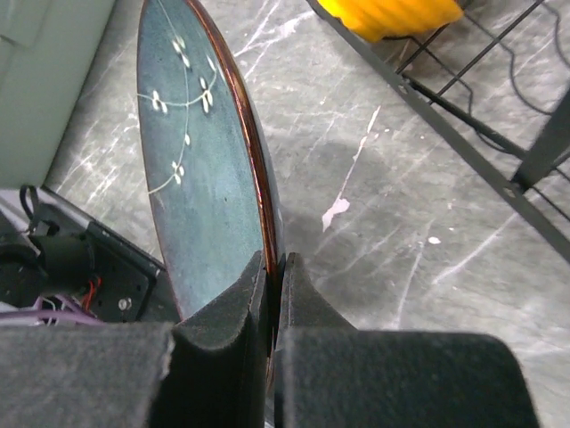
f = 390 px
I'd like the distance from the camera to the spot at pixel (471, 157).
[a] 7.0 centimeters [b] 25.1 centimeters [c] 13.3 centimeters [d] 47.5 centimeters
[b] 25.1 centimeters
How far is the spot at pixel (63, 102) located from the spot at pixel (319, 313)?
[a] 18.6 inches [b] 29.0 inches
[a] 18.6 inches
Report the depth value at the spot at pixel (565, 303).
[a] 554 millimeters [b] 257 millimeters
[b] 257 millimeters
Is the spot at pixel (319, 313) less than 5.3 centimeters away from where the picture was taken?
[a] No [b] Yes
[a] No
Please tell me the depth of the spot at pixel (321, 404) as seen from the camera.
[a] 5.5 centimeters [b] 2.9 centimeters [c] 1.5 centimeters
[b] 2.9 centimeters
